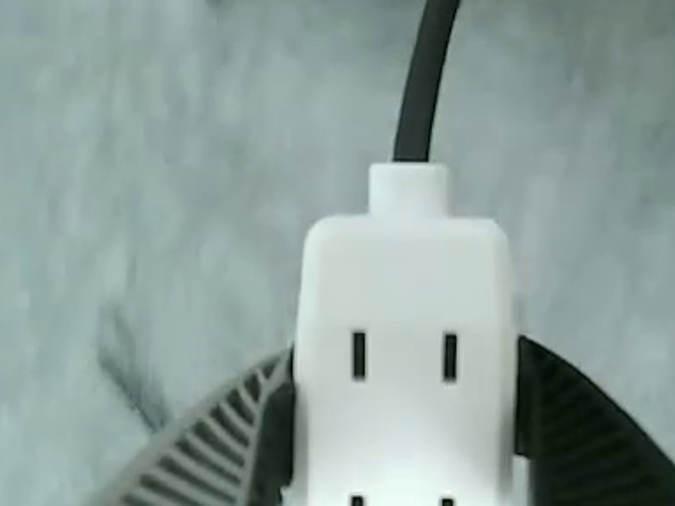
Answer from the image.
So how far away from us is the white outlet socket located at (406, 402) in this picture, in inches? 4.6 inches
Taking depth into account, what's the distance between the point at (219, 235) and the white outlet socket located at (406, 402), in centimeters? 15.8 centimeters
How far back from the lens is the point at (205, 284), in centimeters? 27.2 centimeters
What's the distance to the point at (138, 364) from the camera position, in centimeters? 29.1 centimeters
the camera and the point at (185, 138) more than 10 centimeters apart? yes
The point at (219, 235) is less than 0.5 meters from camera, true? yes
